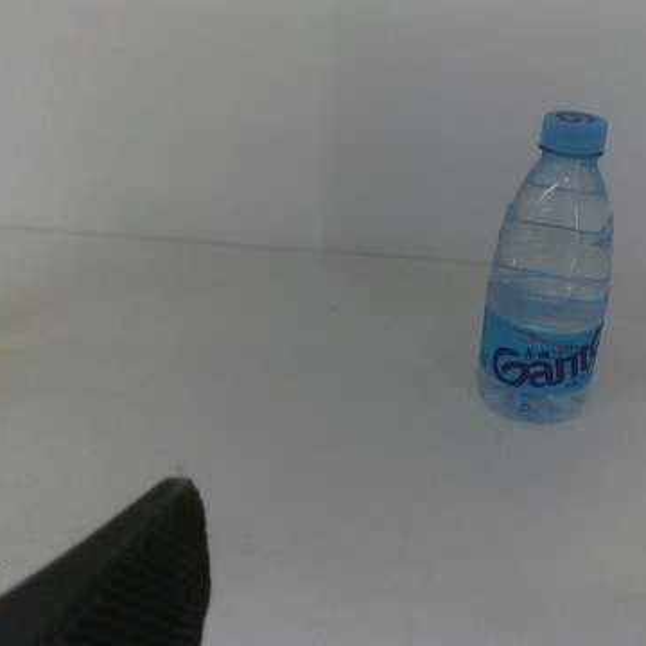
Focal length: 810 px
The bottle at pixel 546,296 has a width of 5.9cm.
